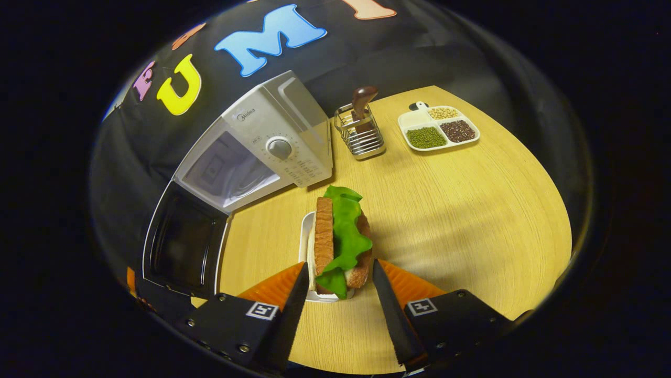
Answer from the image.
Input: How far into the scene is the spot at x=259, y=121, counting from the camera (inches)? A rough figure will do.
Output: ~8 in.
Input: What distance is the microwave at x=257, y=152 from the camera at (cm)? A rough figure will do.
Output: ~27 cm.
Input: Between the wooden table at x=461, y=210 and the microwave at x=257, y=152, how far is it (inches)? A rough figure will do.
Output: ~14 in.
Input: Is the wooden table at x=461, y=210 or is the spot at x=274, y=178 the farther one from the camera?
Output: The spot at x=274, y=178.
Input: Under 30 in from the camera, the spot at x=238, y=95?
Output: Yes.
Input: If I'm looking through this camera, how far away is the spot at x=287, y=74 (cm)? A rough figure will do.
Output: ~31 cm.
